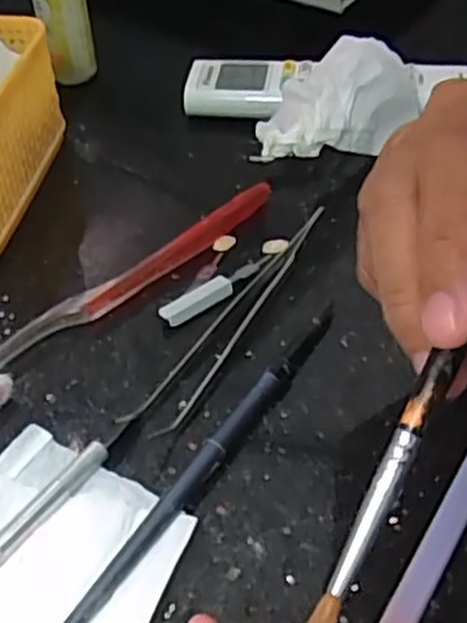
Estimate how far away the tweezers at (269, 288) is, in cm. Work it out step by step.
Edge pixels: (320, 204), (162, 435)
Actual size across the line of sight: about 11.5 cm
Apparent size = sqrt((320 - 162)^2 + (435 - 204)^2) = 280 px
Focal length: about 770 px
Distance from the camera = focal length * actual size / apparent size = 770 * 11.5 / 280 = 31.6 cm
